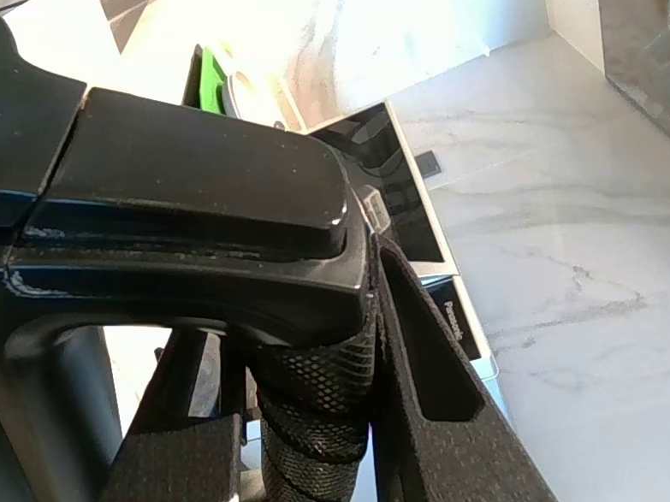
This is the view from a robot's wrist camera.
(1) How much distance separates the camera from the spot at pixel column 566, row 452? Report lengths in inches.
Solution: About 31.0 inches.
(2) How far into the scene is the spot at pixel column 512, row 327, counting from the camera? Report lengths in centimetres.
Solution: The camera is 94.8 centimetres from the spot at pixel column 512, row 327.
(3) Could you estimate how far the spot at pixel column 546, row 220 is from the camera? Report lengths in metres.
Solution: Maybe 1.073 metres.
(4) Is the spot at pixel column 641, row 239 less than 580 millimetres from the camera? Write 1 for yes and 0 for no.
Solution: 0
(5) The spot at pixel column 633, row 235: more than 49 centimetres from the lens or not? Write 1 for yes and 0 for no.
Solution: 1
